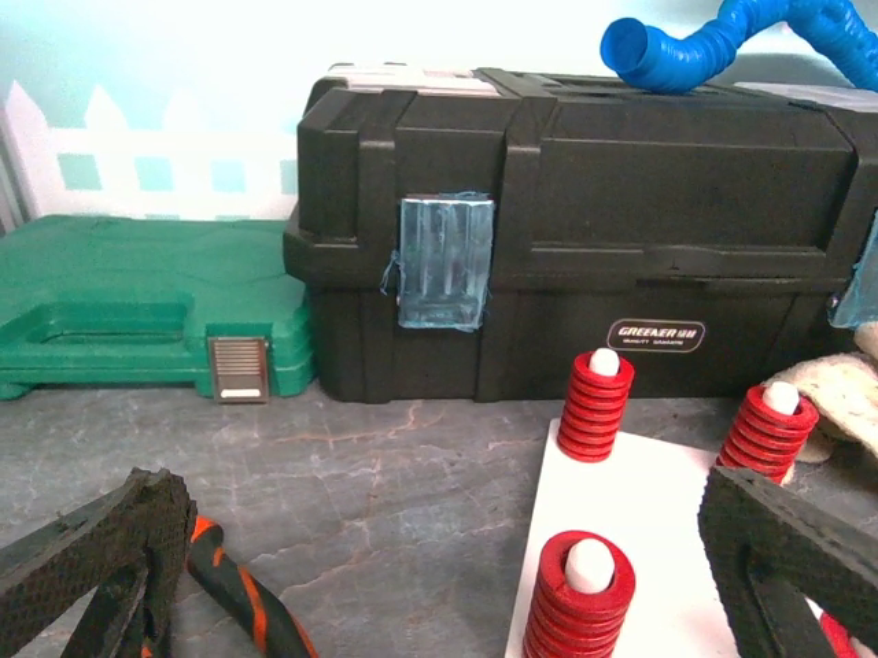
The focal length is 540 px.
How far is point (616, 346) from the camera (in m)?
0.33
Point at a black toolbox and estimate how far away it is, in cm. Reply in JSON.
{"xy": [681, 232], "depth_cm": 28.7}
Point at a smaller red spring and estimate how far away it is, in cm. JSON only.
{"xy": [596, 403], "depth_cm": 26.7}
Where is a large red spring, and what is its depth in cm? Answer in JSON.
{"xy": [571, 624], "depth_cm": 16.2}
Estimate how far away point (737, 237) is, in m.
0.29
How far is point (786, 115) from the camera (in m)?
0.28
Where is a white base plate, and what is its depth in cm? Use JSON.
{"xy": [638, 499], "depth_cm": 26.3}
